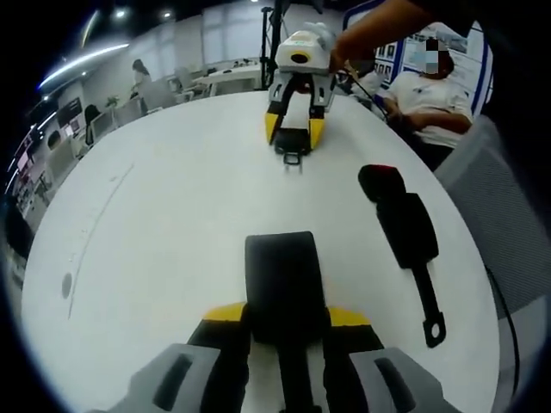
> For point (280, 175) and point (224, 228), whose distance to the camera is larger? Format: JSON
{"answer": "point (280, 175)"}
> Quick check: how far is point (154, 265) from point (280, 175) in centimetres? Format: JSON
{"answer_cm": 18}
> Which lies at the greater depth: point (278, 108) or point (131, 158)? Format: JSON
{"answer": "point (131, 158)"}
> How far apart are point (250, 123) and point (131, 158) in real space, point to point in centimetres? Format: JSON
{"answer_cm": 28}
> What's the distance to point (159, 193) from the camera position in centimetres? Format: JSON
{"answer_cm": 20}
